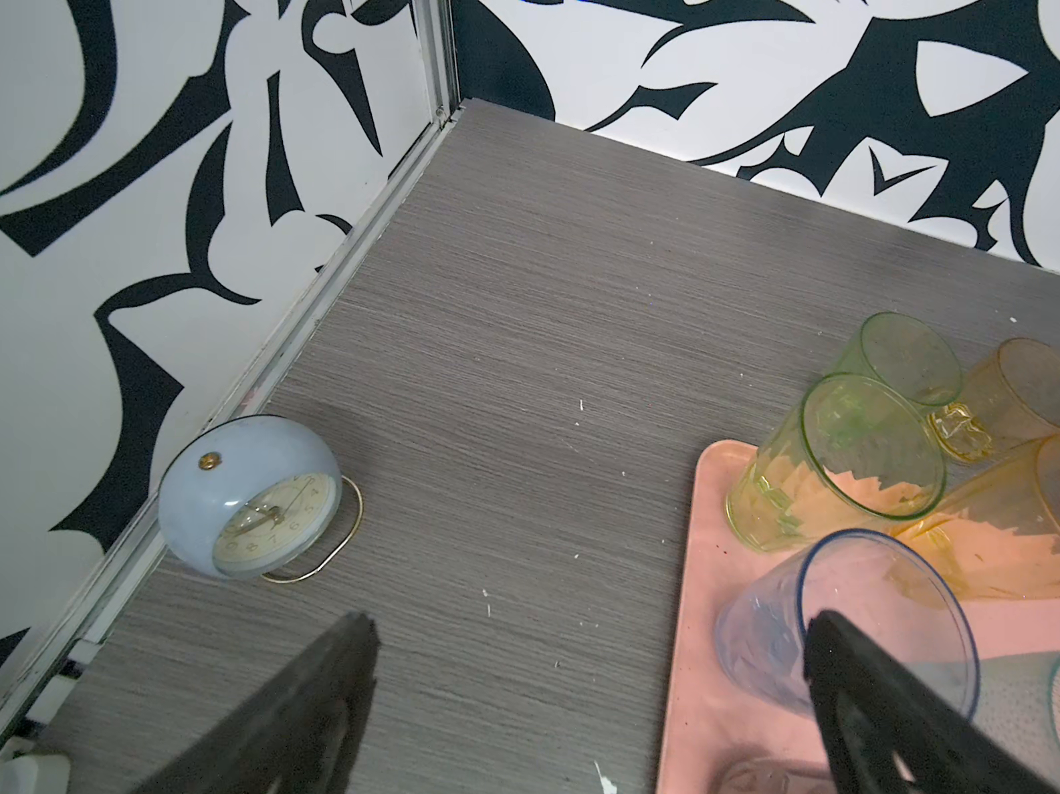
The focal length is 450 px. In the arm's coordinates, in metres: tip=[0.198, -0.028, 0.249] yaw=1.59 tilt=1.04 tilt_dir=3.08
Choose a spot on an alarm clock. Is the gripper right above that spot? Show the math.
Alarm clock: pixel (251, 486)
Spot straight below the gripper: (530, 679)
Offset right in the picture ≈ -0.160 m
Offset up in the picture ≈ 0.084 m
Picture right, in the arm's axes = (cos(yaw), sin(yaw)) = (cos(1.59), sin(1.59)) = (-0.019, 1.000)
Picture up, in the arm's axes = (-sin(yaw), cos(yaw)) = (-1.000, -0.019)
Move = offset right × picture right + offset up × picture up = -0.160 × (-0.019, 1.000) + 0.084 × (-1.000, -0.019) = (-0.081, -0.162) m
New position = tip + move = (0.198, -0.028) + (-0.081, -0.162) = (0.117, -0.190) m
Length of the move = √((-0.081)² + (-0.162)²) = 0.181 m
Lined up (within 0.02 m)? 0.181 ≥ 0.02, so no
